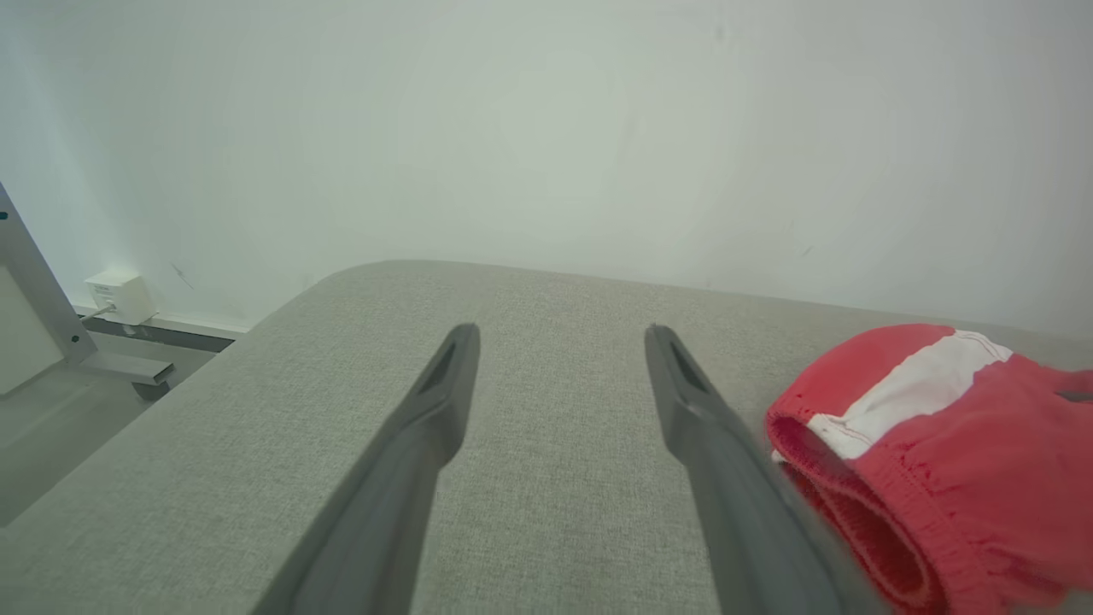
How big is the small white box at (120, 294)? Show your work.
Actual size ~ 11.7 cm
Opposite edges: (109, 269), (133, 325)
Apparent size = sqrt((133 - 109)**2 + (325 - 269)**2) = 61 px
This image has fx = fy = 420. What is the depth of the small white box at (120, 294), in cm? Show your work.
Depth = focal length * actual size / apparent size = 420 * 11.7 / 61 = 80.6 cm
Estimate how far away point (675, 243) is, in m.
0.591
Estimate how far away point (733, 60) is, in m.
0.476
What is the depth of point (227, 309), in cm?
77.5
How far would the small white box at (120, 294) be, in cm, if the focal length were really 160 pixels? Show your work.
Depth = focal length * actual size / apparent size = 160 * 11.7 / 61 = 30.7 cm
